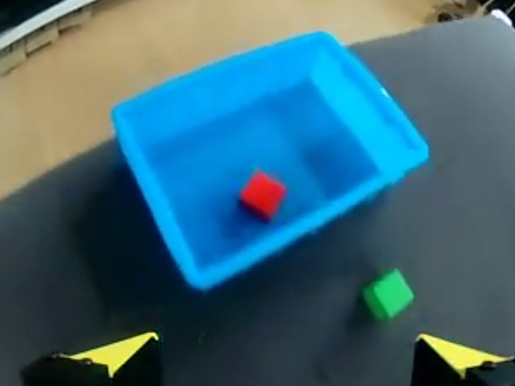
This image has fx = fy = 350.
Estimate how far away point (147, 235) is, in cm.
30.0
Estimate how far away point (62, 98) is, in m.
1.109
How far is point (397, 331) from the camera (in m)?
0.299
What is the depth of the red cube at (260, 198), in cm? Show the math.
Physical size ~ 3.4 cm
Edges: (253, 212), (273, 177)
Size in the image = sqrt((273 - 253)**2 + (212 - 177)**2) = 40 px
Distance = focal length * physical size / size in the image = 350 * 3.4 / 40 = 29.8 cm
